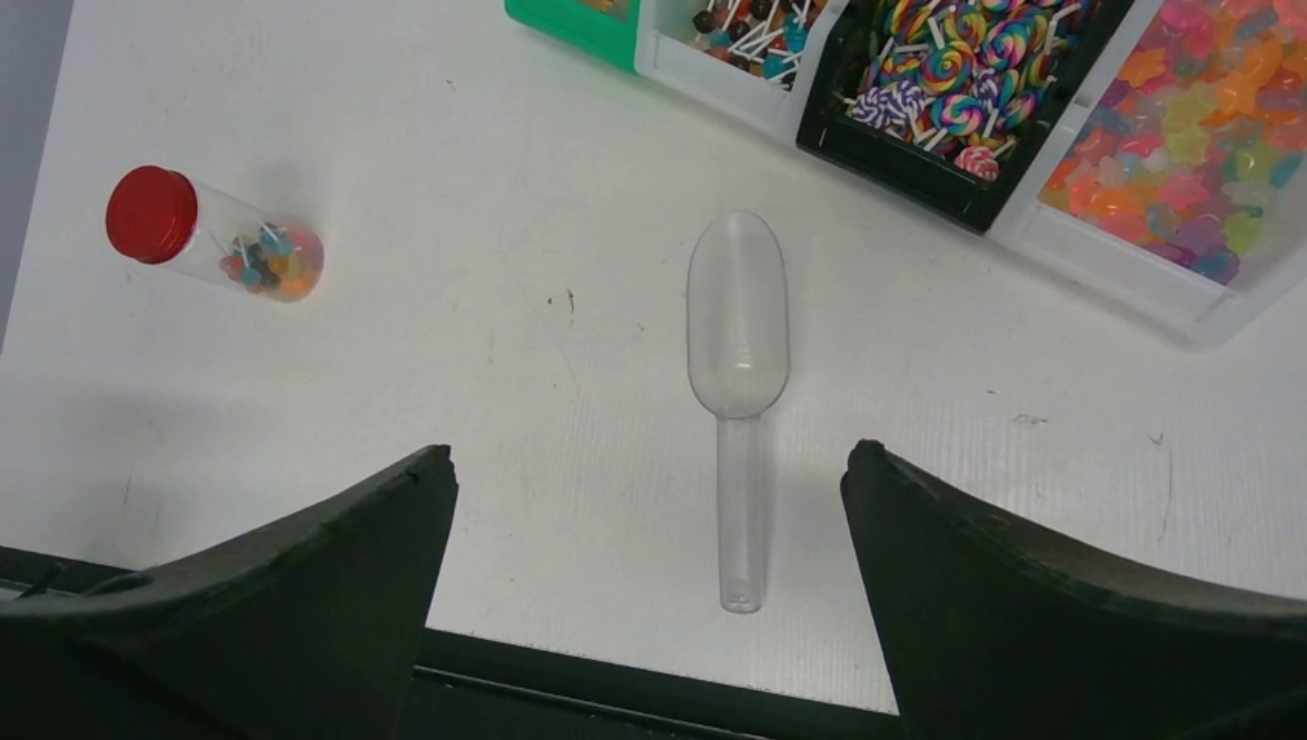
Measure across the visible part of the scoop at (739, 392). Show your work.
Physical size ≈ 24.5 cm
Edge pixels: (735, 211), (744, 612)
Size in pixels = √((744 − 735)² + (612 − 211)²) = 401 px
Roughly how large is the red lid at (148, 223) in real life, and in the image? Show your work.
Physical size ≈ 6.1 cm
Edge pixels: (137, 259), (167, 169)
Size in pixels = √((167 − 137)² + (259 − 169)²) = 95 px
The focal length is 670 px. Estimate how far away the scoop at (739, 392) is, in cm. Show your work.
Distance = focal length × physical size / size in pixels = 670 × 24.5 / 401 = 40.9 cm
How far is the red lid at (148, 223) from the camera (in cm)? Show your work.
Distance = focal length × physical size / size in pixels = 670 × 6.1 / 95 = 43.0 cm
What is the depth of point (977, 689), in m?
0.088
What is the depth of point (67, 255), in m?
0.638
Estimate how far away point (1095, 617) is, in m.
0.064
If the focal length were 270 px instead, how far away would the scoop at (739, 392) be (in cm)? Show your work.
Distance = focal length × physical size / size in pixels = 270 × 24.5 / 401 = 16.5 cm
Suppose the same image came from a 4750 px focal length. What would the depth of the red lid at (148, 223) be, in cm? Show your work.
Distance = focal length × physical size / size in pixels = 4750 × 6.1 / 95 = 305.0 cm
